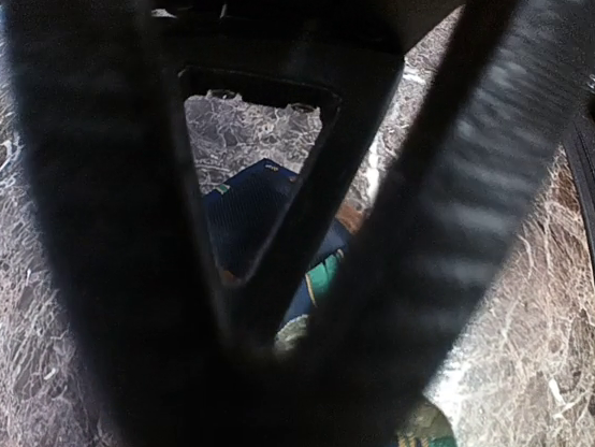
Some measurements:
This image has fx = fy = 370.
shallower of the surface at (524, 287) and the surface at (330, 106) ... The surface at (330, 106).
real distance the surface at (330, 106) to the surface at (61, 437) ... 14.1 cm.
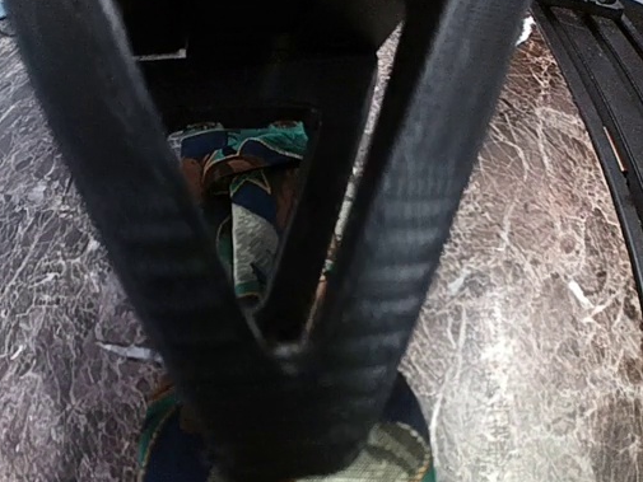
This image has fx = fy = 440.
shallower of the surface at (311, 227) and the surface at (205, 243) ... The surface at (205, 243).
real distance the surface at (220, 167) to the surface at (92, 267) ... 6.0 cm.
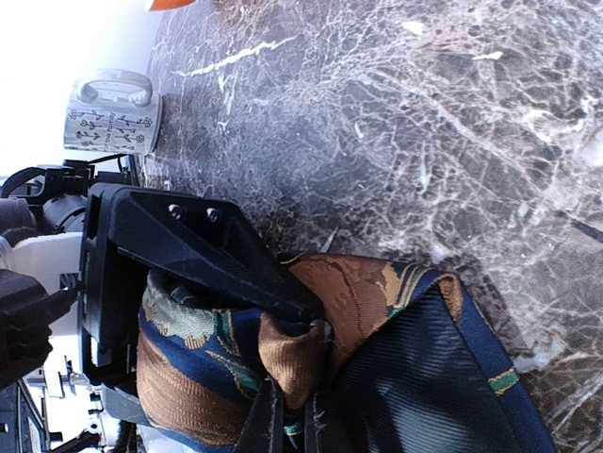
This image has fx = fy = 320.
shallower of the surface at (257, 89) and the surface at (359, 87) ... The surface at (359, 87).
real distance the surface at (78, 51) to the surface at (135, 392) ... 66.9 cm.
